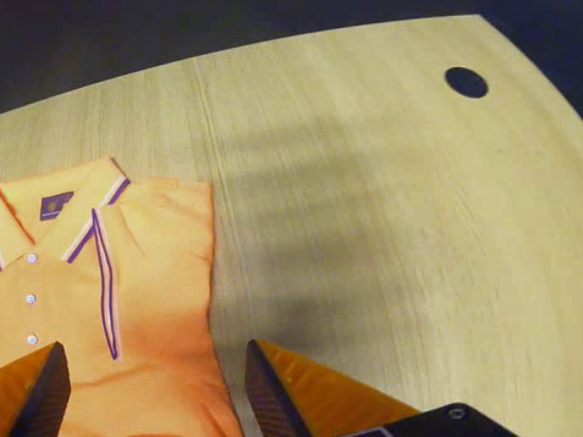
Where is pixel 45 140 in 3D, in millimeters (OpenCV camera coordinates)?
(-285, -105, 389)

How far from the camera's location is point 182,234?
312 mm

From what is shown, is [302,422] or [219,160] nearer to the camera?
[302,422]

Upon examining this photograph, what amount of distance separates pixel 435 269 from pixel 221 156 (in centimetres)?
22.7

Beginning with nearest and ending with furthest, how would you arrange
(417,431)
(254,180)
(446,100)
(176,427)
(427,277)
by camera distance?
(417,431) → (176,427) → (427,277) → (254,180) → (446,100)

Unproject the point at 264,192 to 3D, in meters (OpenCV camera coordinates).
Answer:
(-0.024, -0.026, 0.348)

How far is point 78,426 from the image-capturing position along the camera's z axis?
0.768ft

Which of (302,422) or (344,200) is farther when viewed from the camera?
(344,200)

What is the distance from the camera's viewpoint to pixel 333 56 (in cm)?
43.6

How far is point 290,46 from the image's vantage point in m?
0.447

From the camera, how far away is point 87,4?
298mm

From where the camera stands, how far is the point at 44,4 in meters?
0.276

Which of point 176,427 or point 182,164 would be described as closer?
point 176,427

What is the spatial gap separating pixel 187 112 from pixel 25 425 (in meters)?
0.384

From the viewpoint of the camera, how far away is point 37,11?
0.281 meters

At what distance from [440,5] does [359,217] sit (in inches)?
13.53

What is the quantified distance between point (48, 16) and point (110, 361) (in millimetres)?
383

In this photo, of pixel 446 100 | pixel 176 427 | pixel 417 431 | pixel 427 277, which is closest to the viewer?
pixel 417 431

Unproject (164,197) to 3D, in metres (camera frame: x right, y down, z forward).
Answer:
(-0.110, -0.021, 0.328)

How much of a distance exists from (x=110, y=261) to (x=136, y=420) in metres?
0.150

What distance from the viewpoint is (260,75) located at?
16.71 inches

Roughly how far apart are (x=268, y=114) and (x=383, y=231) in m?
0.179

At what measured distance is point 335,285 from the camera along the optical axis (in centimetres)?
30.5
